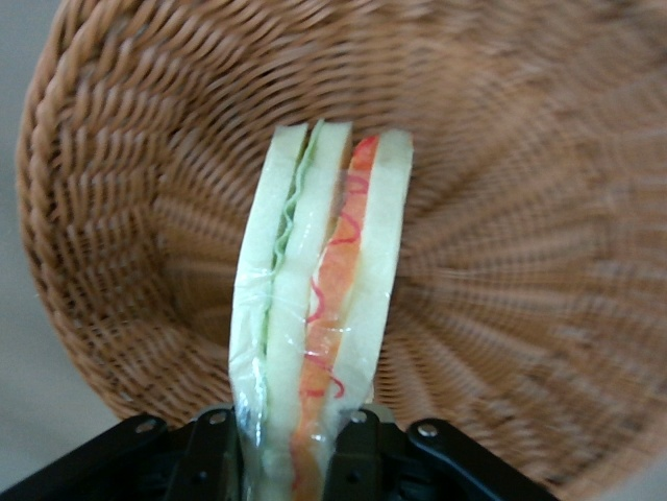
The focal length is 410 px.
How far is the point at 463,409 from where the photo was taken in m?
0.234

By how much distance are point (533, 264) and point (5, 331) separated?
0.327 meters

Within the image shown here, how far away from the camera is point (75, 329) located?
19.2 cm

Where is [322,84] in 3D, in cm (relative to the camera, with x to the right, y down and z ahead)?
(-0.6, -7.3, 17.2)

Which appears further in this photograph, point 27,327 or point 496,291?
point 27,327

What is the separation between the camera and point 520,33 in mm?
143

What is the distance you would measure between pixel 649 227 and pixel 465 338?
97 millimetres

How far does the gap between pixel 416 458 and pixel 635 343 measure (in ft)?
0.440

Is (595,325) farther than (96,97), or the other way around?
(595,325)

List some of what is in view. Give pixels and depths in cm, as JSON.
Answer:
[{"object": "triangular white-bread sandwich", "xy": [318, 313], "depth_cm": 11.7}]

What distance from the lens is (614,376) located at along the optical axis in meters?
0.185

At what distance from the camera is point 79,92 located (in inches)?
5.83

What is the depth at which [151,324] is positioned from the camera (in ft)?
0.729

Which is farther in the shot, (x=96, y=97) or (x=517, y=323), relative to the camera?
(x=517, y=323)

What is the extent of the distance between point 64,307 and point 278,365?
0.131 meters

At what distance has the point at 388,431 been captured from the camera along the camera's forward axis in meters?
0.117

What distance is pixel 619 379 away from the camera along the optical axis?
18.3cm

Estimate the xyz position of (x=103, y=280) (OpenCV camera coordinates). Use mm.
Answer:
(-115, 12, 199)
